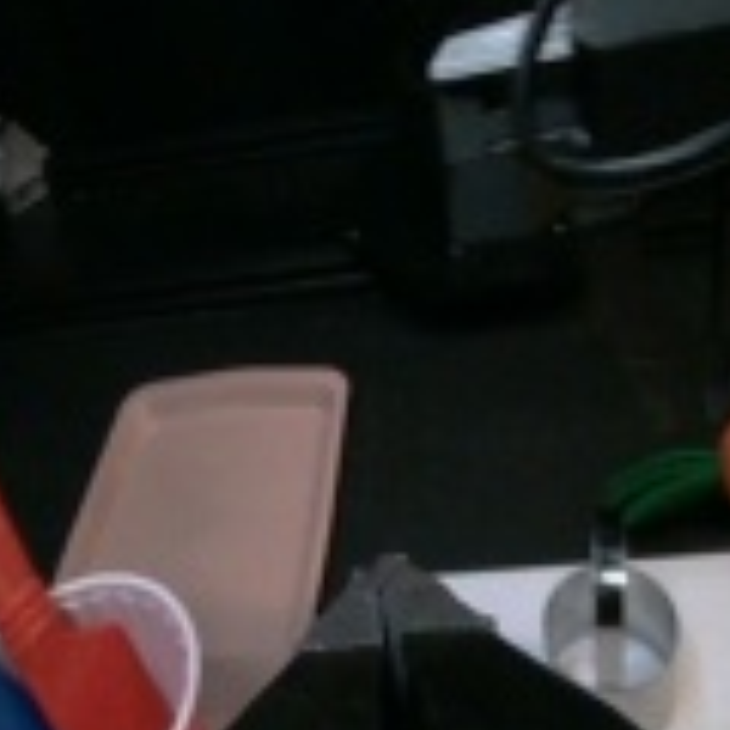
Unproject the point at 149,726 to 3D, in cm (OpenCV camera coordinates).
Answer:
(-8.5, 10.7, 36.5)

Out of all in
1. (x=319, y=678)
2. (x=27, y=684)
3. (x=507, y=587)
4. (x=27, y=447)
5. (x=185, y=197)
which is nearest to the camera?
(x=319, y=678)

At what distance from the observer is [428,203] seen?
68.3 cm

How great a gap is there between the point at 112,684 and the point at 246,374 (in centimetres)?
25.8

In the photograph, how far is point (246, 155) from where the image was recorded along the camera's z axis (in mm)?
821

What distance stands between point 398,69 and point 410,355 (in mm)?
167

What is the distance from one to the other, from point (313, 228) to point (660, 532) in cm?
35.4

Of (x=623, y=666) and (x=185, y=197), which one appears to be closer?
(x=623, y=666)

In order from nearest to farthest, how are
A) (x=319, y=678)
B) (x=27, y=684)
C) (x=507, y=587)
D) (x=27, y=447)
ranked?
(x=319, y=678), (x=27, y=684), (x=507, y=587), (x=27, y=447)

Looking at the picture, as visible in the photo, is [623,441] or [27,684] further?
[623,441]

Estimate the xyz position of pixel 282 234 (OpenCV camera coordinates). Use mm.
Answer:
(-62, -73, 730)

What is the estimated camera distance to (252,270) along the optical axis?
69.1 cm

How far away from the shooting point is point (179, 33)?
0.80m

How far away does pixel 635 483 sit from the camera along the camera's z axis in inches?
17.95

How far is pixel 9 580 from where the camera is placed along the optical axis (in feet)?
1.11

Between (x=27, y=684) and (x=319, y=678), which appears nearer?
(x=319, y=678)

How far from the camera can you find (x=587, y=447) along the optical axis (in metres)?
0.52

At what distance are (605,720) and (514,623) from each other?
0.36 meters

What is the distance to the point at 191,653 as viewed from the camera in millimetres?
325

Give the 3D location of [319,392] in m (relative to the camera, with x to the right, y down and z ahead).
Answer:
(-0.028, 0.013, 0.578)

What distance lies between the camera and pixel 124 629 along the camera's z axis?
1.202 ft

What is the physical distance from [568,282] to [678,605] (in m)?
0.22

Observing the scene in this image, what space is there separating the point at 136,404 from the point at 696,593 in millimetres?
346
